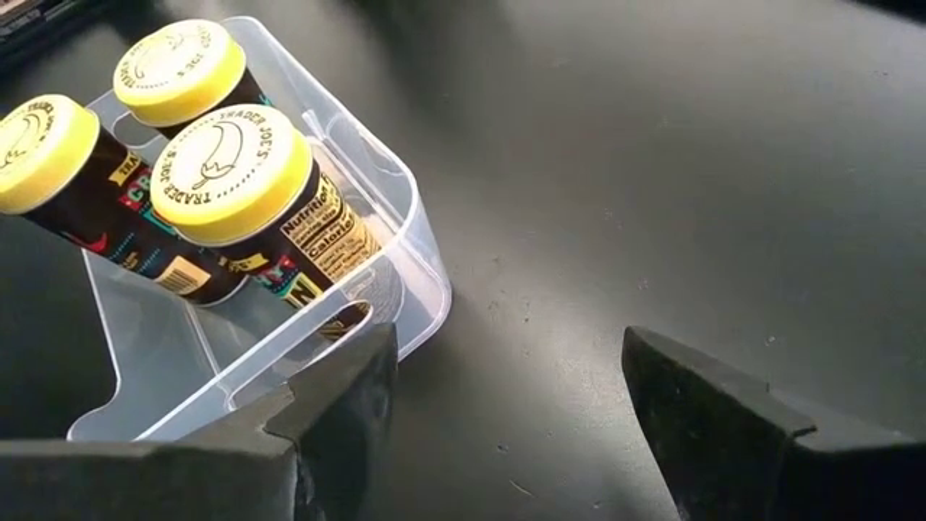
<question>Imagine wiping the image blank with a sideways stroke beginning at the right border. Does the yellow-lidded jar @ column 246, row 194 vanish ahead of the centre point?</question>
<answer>no</answer>
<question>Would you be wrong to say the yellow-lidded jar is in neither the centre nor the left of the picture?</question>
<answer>yes</answer>
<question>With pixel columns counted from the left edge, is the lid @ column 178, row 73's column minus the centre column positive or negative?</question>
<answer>negative</answer>
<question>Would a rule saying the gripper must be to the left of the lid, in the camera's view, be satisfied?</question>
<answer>no</answer>
